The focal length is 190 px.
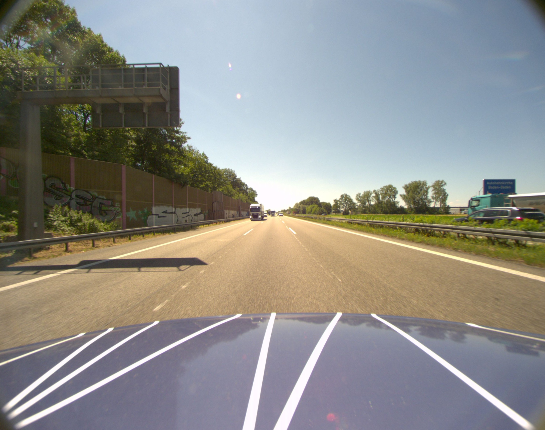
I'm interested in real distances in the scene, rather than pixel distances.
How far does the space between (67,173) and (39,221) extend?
7.29 meters

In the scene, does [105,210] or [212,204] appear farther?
[212,204]

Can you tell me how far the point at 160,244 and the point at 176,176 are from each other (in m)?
15.0

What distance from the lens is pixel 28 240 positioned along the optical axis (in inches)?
346

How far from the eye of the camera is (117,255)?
8.63 meters

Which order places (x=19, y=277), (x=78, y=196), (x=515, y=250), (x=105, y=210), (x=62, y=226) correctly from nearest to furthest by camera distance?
(x=19, y=277) < (x=515, y=250) < (x=62, y=226) < (x=78, y=196) < (x=105, y=210)

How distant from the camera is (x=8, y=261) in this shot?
7.44 m

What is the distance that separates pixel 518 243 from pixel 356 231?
8980 mm

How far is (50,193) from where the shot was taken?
13.7 m

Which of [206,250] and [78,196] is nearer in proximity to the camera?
[206,250]

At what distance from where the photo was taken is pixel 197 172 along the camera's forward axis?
45.8 m

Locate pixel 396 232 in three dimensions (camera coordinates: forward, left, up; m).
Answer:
(11.83, -7.61, -1.08)

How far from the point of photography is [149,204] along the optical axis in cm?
1992

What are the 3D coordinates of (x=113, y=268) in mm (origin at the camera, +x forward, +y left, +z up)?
(6448, 5233, -1776)

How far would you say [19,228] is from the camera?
10.1 meters

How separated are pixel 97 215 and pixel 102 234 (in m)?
3.62

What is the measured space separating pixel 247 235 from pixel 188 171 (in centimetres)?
3743

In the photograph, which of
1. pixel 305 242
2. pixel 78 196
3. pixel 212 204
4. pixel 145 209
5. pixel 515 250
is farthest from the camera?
pixel 212 204

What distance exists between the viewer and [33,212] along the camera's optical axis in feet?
29.4

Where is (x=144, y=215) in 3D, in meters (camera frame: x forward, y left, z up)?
(19.17, 12.57, -0.02)

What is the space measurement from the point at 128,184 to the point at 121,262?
12.8 m

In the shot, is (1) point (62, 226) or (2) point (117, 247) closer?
(2) point (117, 247)

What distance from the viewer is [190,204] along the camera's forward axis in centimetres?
2978
